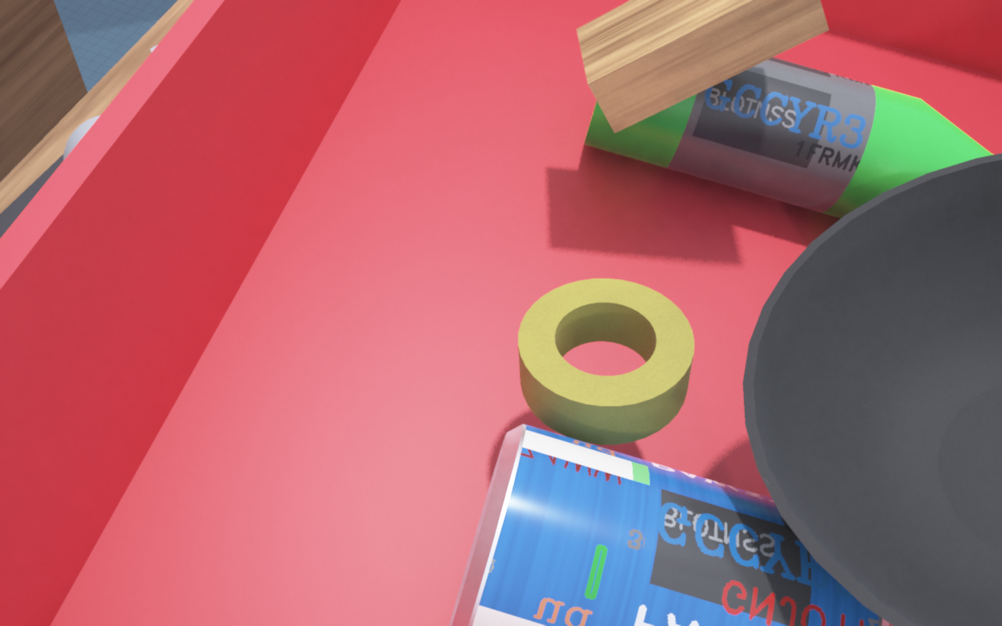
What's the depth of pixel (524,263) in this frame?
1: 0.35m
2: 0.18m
1

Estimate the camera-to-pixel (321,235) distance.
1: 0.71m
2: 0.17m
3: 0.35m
3

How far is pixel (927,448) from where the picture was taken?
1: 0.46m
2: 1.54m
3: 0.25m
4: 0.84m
3

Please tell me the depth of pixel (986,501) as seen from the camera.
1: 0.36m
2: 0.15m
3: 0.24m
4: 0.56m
3

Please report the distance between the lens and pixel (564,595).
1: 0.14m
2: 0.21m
2

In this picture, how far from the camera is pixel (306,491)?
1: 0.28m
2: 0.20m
1

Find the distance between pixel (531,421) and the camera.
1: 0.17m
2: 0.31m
2

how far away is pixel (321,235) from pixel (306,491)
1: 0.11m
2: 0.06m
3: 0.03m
1

